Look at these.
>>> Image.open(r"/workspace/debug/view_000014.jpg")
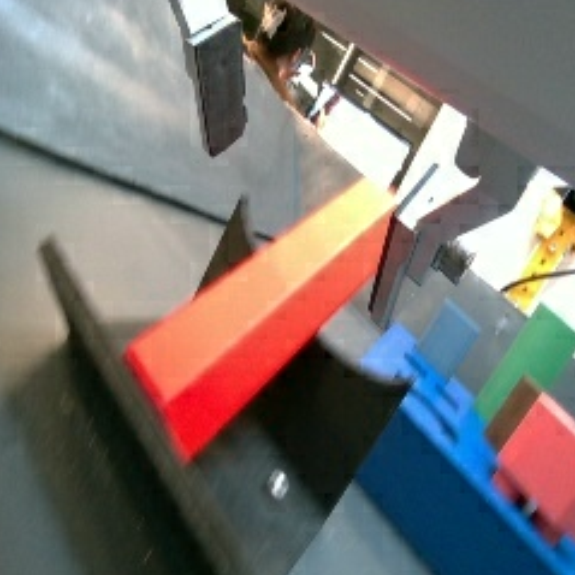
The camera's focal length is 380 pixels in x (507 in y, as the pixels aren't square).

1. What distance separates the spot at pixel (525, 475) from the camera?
23.0cm
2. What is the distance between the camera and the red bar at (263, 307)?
14.8cm
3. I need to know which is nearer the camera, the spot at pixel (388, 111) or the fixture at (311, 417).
the fixture at (311, 417)
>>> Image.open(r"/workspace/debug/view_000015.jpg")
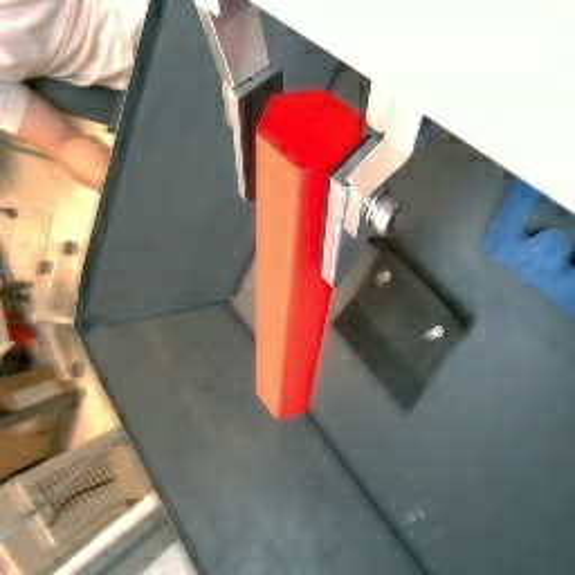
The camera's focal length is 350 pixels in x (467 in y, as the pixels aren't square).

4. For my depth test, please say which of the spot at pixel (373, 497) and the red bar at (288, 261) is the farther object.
the spot at pixel (373, 497)
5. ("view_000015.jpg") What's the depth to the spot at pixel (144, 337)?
56.2cm
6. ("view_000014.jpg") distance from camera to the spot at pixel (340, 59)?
281.7cm
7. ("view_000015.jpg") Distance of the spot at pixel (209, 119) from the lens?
45.2cm
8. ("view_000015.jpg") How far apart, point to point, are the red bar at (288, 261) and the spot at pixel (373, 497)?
41.4cm
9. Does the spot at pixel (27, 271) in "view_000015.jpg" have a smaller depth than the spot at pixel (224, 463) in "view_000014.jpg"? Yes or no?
no
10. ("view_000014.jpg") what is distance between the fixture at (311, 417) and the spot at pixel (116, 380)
10.5cm
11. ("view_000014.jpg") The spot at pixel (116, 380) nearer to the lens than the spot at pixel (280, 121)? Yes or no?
yes
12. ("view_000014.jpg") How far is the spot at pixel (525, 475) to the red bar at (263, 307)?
19.2cm
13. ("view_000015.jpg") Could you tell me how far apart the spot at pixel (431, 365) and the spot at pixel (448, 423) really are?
5.6cm
